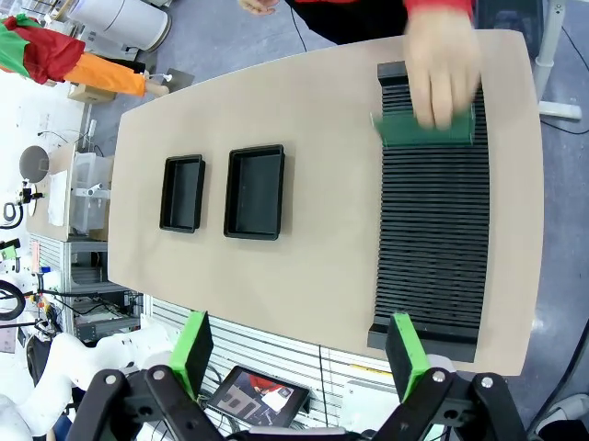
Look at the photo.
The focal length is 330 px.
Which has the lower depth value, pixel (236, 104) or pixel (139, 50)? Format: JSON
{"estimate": "pixel (236, 104)"}
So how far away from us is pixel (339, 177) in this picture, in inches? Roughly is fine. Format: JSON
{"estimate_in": 24}
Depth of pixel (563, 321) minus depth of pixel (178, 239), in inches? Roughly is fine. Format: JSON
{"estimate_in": 6}
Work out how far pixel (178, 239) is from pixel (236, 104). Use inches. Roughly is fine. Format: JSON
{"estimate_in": 15}
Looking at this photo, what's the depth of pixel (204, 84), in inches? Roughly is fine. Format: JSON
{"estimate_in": 31}
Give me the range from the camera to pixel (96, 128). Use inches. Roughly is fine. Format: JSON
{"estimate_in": 115}
